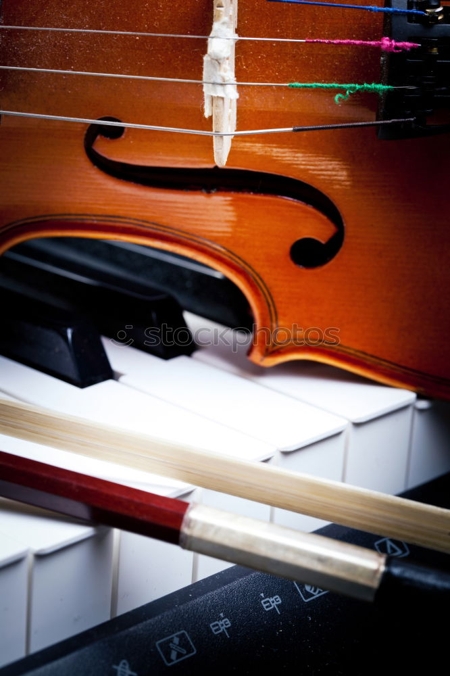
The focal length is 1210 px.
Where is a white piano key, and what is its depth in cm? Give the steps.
Position in the image: (225, 397)
Edge pixels: (107, 355), (336, 434)
Apparent size = sqrt((336 - 107)^2 + (434 - 355)^2) = 242 px
True size: about 6.0 cm
Depth = focal length * true size / apparent size = 1210 * 6.0 / 242 = 30.0 cm
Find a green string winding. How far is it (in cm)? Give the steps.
Position in the image: (342, 86)
Edge pixels: (288, 85), (393, 88)
Apparent size = sqrt((393 - 288)^2 + (88 - 85)^2) = 105 px
True size: about 2.4 cm
Depth = focal length * true size / apparent size = 1210 * 2.4 / 105 = 27.7 cm
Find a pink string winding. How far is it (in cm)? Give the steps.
Position in the image: (380, 44)
Edge pixels: (306, 40), (419, 45)
Apparent size = sqrt((419 - 306)^2 + (45 - 40)^2) = 113 px
True size: about 2.6 cm
Depth = focal length * true size / apparent size = 1210 * 2.6 / 113 = 27.8 cm
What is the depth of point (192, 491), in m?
0.26
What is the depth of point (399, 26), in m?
0.27
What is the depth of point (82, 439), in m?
0.27
